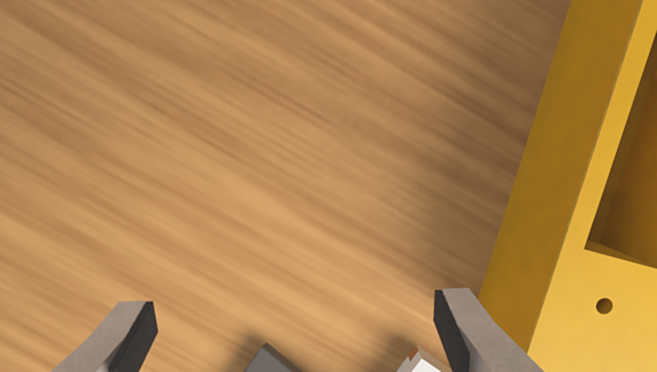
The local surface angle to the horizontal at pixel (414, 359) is 90°.
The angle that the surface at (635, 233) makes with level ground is 90°.
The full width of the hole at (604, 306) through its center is 0.5cm.
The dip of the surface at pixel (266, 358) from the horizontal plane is 13°.
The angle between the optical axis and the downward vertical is 6°.
